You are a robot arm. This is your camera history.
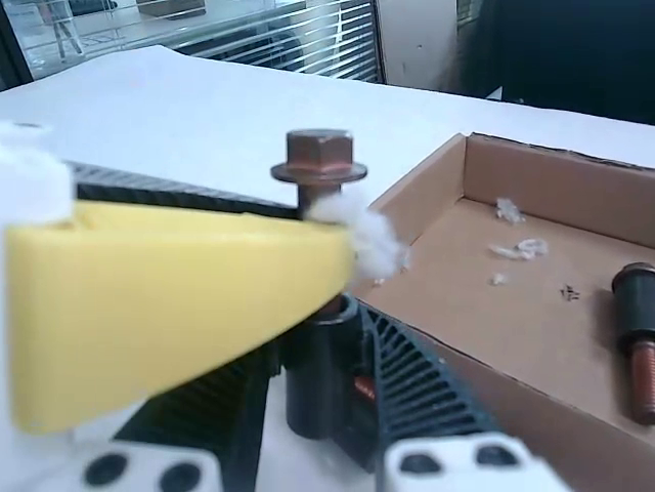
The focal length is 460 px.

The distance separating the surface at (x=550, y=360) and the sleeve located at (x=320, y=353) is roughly 13.5 centimeters.
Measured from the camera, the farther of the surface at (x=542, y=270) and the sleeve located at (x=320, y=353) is the surface at (x=542, y=270).
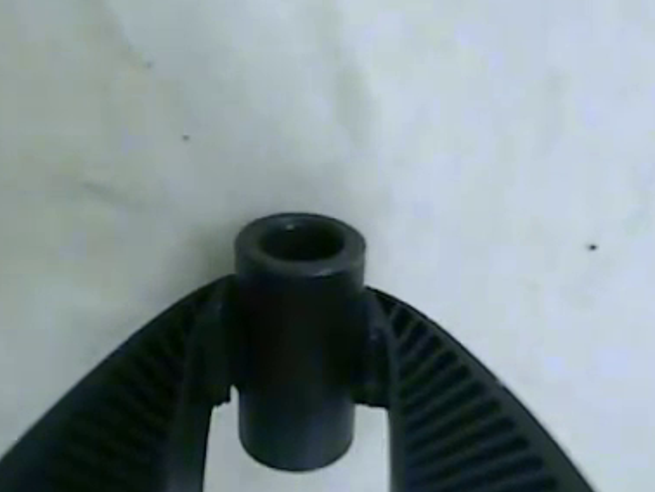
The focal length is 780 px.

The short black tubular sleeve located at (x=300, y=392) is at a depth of 12.0 centimeters.
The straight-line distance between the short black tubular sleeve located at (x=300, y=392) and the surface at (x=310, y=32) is 5.5 centimeters.
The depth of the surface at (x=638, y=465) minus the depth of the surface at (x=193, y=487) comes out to 4.3 centimeters.
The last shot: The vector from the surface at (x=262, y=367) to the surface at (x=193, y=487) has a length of 2.2 centimeters.
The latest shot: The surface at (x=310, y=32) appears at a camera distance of 11.7 centimeters.
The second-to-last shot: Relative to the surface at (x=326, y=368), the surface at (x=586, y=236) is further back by 16.1 centimeters.
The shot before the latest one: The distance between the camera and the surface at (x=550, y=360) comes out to 20.4 centimeters.
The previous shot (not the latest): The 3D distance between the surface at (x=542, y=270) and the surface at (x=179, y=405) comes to 21.9 centimeters.
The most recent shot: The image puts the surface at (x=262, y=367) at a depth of 12.0 centimeters.
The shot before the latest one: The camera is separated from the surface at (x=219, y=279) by 7.8 centimeters.
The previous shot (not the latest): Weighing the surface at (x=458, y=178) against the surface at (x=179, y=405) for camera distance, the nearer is the surface at (x=179, y=405).
